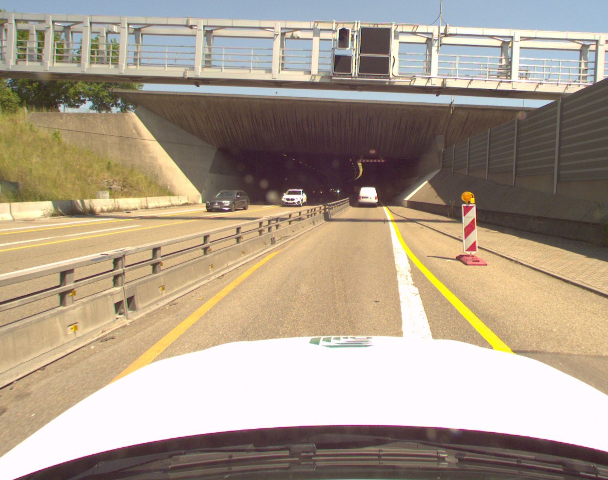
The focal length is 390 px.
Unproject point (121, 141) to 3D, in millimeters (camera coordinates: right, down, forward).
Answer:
(-16008, -8674, 35066)

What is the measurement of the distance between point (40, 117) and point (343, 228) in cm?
2827

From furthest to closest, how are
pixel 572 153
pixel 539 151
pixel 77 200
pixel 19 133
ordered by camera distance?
pixel 19 133, pixel 77 200, pixel 539 151, pixel 572 153

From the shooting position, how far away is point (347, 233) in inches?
575

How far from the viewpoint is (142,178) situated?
34056mm

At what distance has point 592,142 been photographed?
12.4 meters

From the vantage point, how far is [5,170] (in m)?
23.3

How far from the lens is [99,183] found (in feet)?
98.3

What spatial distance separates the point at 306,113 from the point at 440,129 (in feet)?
41.8

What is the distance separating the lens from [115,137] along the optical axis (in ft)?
114

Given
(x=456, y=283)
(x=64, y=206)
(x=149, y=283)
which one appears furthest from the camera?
(x=64, y=206)

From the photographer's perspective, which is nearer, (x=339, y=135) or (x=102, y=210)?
(x=102, y=210)

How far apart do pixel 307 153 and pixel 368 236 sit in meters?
28.5

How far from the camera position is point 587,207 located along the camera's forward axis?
12301 millimetres

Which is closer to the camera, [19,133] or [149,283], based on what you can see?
[149,283]

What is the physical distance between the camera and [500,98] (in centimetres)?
1715

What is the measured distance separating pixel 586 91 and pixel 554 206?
4272 millimetres

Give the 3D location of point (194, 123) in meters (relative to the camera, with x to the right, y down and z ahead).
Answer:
(-10.69, -11.42, 38.23)

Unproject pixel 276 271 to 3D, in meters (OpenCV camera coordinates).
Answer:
(-0.50, 0.57, 7.78)

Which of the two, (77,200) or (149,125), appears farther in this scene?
(149,125)

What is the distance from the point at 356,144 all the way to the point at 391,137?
11.8 ft

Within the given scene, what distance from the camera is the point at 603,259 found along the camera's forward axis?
28.8 feet

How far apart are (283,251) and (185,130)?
33249 millimetres
